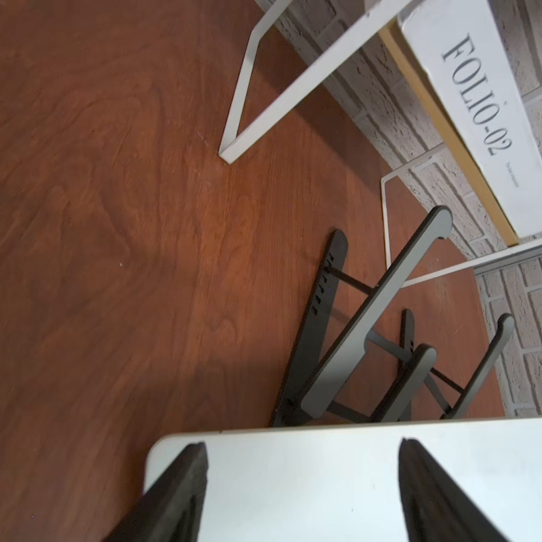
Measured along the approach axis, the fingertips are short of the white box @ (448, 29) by 15.4 centimeters.
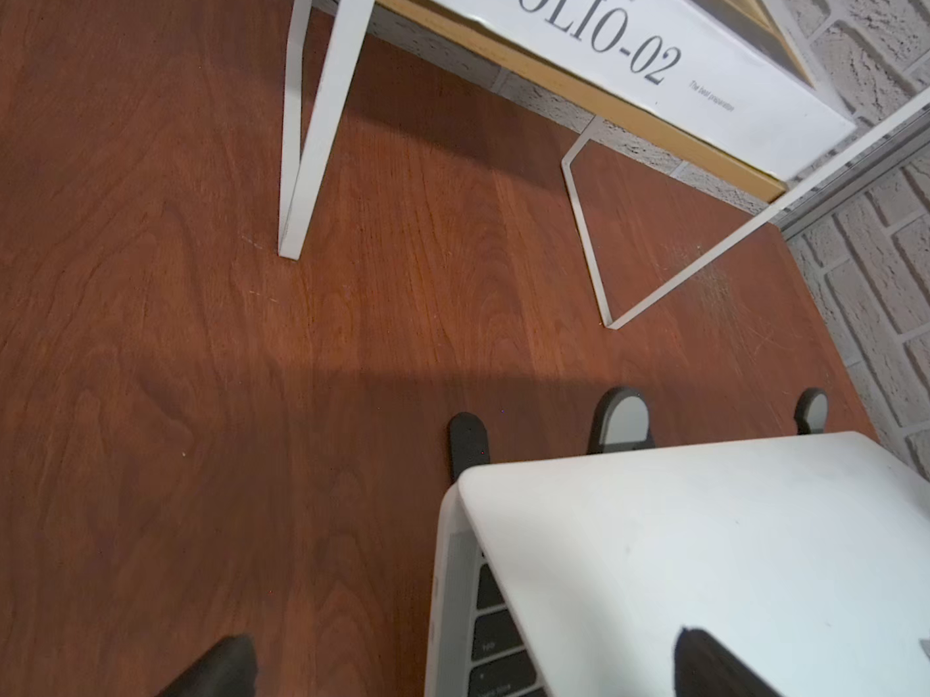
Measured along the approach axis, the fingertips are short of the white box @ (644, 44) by 17.7 centimeters.
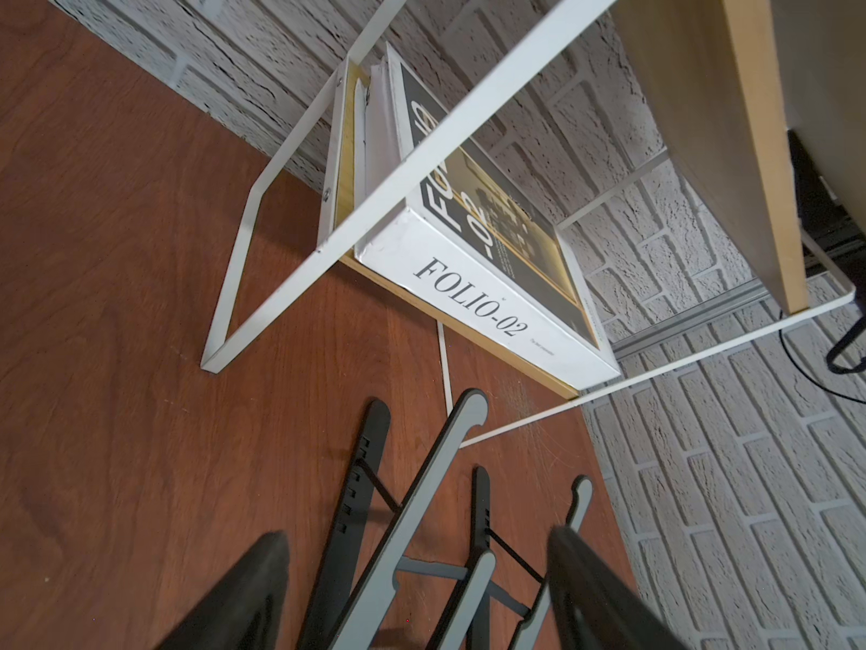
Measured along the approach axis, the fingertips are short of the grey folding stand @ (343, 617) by 6.7 centimeters.
